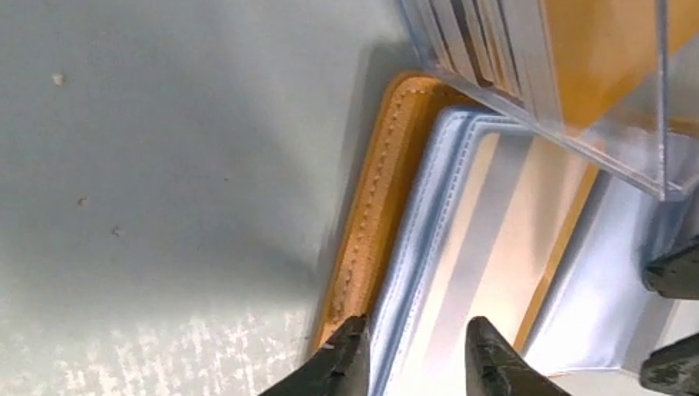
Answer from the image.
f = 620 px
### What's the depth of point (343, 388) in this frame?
In camera coordinates, point (343, 388) has a depth of 9.8cm.

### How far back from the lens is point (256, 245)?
The z-distance from the camera to point (256, 245) is 13.4cm.

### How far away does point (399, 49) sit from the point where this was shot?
The range from the camera to point (399, 49) is 13.2cm.

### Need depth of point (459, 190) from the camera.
Measured from the camera, point (459, 190) is 14.6cm away.

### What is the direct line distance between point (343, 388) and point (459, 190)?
The real-world distance between point (343, 388) and point (459, 190) is approximately 6.4cm.

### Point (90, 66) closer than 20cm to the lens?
yes

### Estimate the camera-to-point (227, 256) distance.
The camera sees point (227, 256) at a depth of 13.1cm.

